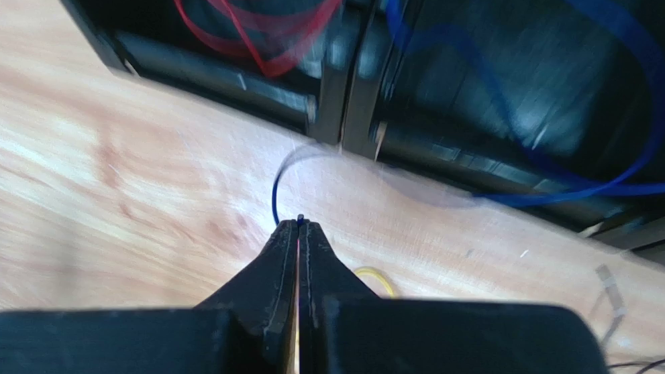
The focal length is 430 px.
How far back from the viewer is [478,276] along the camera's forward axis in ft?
0.751

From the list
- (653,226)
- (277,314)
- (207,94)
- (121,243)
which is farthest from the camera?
(121,243)

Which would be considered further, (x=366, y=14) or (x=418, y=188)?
(x=418, y=188)

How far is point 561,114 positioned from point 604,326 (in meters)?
0.109

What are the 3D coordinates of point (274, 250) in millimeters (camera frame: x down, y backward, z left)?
(16, -109, 15)

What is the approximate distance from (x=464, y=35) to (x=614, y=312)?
0.152m

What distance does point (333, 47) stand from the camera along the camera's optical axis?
0.133 metres

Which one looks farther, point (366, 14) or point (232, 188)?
point (232, 188)

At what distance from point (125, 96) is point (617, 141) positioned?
24.8 centimetres

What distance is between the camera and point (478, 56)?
0.647ft

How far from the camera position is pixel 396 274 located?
237mm

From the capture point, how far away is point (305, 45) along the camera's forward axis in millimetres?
205

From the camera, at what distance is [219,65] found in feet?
0.580

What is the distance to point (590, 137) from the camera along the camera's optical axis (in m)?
0.199

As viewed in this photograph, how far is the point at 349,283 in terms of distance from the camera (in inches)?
3.47

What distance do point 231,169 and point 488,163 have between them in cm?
13.5

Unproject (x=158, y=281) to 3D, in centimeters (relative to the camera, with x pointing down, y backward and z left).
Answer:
(6.0, -27.0, 11.2)

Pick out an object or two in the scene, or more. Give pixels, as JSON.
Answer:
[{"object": "blue cable", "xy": [661, 90]}]
